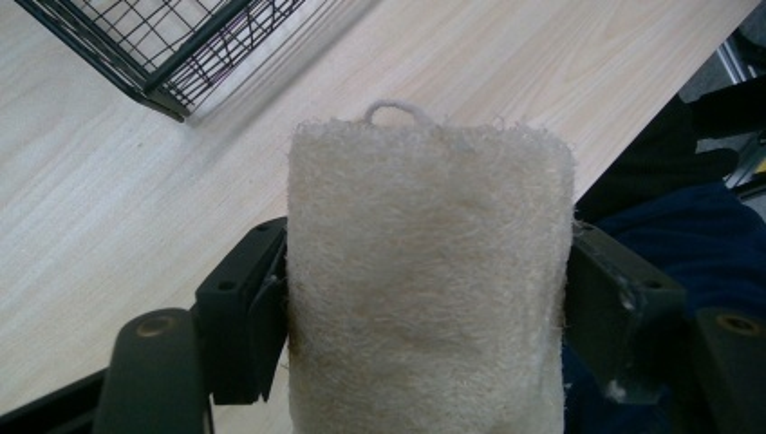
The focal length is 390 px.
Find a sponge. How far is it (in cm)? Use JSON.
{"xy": [429, 281], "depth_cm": 6.9}
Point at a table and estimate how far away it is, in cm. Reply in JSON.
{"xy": [109, 199], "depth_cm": 19.3}
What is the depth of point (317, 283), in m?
0.073
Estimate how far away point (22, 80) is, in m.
0.176
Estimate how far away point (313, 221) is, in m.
0.070
